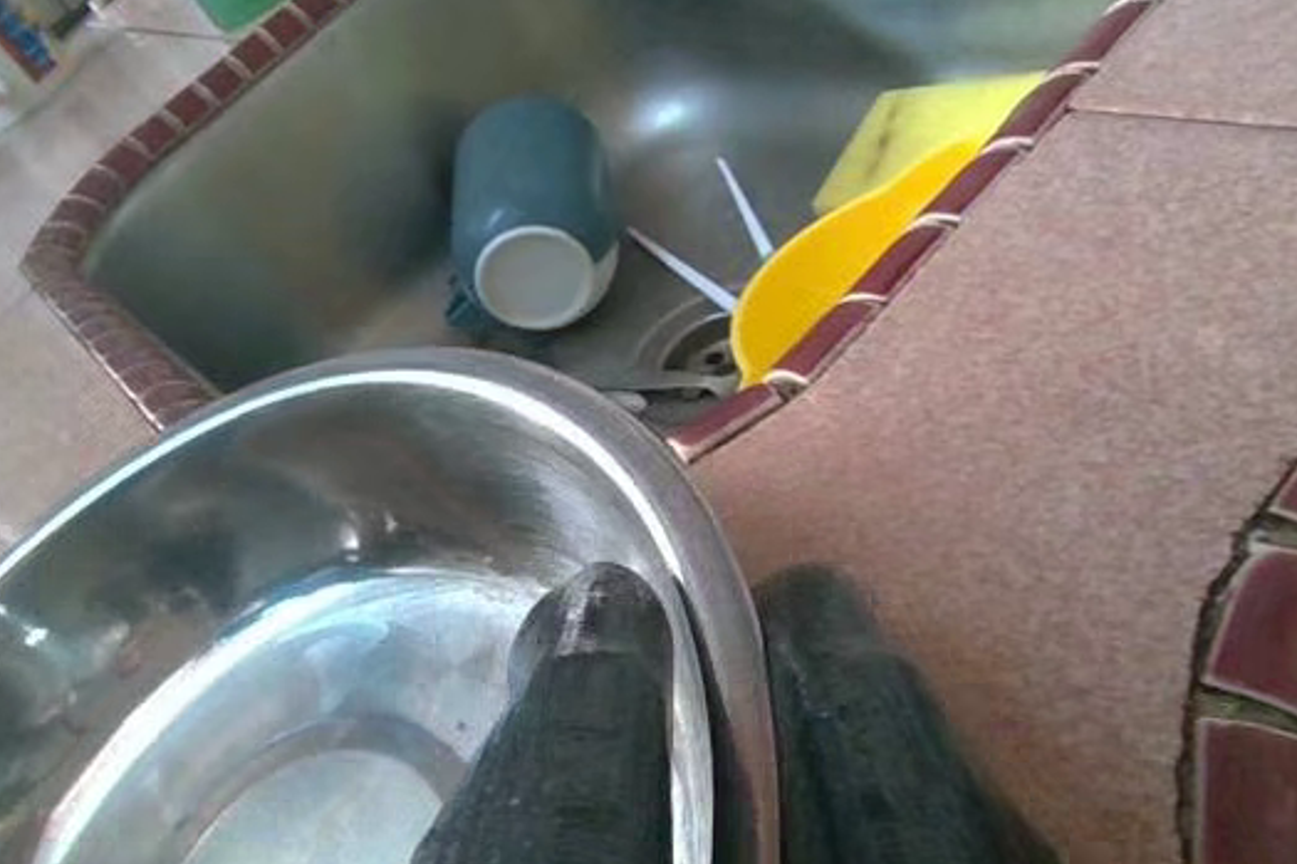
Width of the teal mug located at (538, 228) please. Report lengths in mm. 75 mm.
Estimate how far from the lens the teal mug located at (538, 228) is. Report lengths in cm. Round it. 42 cm.
